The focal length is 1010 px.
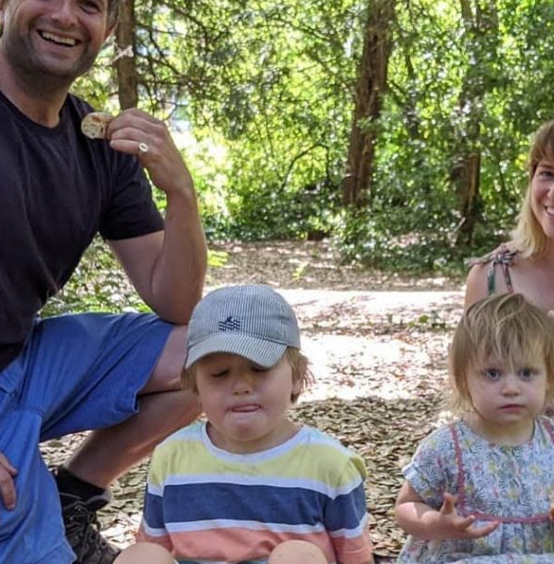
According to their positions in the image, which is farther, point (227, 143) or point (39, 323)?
point (227, 143)

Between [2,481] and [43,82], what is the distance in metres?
1.12

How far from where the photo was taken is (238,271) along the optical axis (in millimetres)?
13290

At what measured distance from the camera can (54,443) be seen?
4.72 metres

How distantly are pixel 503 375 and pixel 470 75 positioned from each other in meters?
9.59

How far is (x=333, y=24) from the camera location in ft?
48.5

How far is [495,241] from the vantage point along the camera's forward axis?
12272 millimetres

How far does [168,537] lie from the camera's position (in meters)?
2.20

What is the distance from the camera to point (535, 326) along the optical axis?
2540 mm

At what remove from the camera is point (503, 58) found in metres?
11.4

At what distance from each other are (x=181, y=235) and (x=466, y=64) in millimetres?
9300

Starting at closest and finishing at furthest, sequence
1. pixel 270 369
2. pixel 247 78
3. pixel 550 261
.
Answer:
1. pixel 270 369
2. pixel 550 261
3. pixel 247 78

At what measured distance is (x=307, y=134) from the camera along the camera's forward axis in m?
16.8

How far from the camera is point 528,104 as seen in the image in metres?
11.2

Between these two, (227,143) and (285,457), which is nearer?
(285,457)

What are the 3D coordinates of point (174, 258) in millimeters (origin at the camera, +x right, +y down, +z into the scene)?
(-315, -71, 3128)

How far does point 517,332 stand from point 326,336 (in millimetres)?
5094

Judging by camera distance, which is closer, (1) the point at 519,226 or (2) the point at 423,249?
(1) the point at 519,226

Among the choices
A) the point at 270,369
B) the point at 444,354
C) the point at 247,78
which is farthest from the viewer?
the point at 247,78

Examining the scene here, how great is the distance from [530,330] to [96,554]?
1.44 m

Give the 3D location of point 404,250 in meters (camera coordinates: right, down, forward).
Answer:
(1.61, -0.40, 12.89)

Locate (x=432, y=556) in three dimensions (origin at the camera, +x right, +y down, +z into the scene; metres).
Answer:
(0.41, 0.73, 2.65)

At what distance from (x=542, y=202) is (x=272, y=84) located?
10575mm
